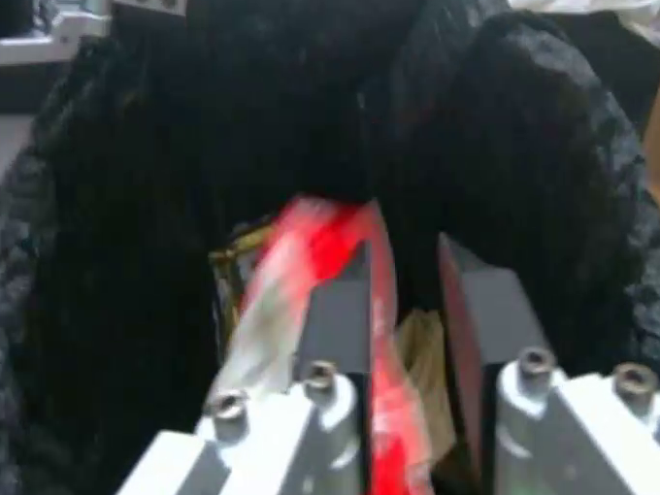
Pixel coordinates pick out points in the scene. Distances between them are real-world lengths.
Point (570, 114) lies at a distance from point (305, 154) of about 5 inches.
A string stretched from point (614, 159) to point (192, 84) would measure 7 inches.
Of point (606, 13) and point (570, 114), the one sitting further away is point (606, 13).
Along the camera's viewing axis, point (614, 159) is 7 inches out.
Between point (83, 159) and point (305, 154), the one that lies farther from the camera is point (305, 154).
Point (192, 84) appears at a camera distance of 9 inches.
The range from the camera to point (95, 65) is 8 inches.
